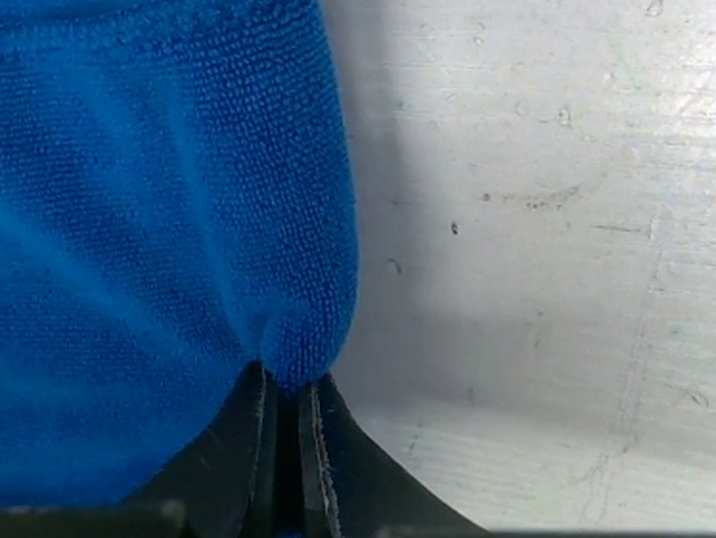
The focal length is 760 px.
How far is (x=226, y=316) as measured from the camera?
14.5cm

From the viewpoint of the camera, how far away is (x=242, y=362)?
0.152 m

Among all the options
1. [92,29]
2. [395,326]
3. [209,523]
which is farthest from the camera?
[395,326]

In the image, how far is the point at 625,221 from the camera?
127 mm

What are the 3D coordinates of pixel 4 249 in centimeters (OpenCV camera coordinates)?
(-7.6, -0.4, 15.5)

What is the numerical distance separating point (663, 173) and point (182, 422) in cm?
10.9

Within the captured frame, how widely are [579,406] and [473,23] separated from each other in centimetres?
7.4

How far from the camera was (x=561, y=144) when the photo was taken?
12.4 cm

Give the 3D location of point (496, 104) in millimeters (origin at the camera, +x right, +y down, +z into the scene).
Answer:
(22, -26, 123)

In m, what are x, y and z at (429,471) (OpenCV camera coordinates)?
(0.015, 0.044, 0.163)

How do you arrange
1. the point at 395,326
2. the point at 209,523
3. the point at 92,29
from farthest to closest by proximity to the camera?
the point at 395,326 > the point at 92,29 > the point at 209,523

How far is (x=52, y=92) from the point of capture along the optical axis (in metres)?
0.135

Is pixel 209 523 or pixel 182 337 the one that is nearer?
pixel 209 523

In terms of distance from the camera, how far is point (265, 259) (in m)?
0.128

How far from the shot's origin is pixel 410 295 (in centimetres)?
14.4

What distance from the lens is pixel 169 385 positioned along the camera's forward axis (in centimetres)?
16.2

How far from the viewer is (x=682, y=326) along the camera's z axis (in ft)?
0.438

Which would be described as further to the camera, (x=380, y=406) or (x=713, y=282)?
(x=380, y=406)

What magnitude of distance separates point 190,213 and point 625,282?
0.255ft

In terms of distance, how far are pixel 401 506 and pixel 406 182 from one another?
0.066 m

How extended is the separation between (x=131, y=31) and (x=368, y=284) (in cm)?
6.2

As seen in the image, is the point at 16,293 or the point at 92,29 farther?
the point at 16,293

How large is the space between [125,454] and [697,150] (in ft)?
0.448
